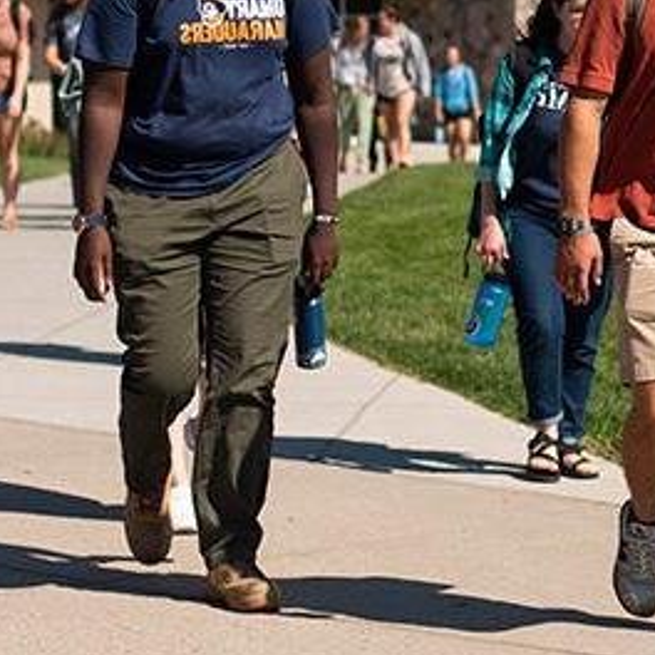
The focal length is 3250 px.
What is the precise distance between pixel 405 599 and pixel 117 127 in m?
1.48

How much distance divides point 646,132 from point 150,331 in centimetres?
150

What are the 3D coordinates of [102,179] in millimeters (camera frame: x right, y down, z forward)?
(-586, -386, 8524)

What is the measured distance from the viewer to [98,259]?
851 cm

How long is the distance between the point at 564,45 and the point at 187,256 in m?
2.71

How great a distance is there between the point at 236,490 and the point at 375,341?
700cm

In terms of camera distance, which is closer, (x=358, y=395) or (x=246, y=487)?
(x=246, y=487)

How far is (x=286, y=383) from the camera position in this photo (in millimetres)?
13851

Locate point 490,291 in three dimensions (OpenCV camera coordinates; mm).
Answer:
(567, -125, 11349)

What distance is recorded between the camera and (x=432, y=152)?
4695cm

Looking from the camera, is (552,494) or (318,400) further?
(318,400)

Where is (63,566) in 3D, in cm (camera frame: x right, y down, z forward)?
(-74, 67, 927)

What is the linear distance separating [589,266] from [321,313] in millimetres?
1388

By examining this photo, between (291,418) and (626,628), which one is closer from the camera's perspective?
(626,628)

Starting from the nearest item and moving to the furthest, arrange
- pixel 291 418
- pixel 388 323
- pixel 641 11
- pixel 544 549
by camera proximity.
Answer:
pixel 641 11 → pixel 544 549 → pixel 291 418 → pixel 388 323

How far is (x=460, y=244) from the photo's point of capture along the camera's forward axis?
2202 cm

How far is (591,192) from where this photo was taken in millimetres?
8050

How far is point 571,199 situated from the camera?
7.96 m

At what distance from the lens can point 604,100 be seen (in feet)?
25.9

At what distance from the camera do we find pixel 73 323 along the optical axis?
16.2 m

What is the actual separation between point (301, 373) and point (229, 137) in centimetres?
580

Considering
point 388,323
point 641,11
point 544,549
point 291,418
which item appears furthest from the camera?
point 388,323

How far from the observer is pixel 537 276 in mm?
11260
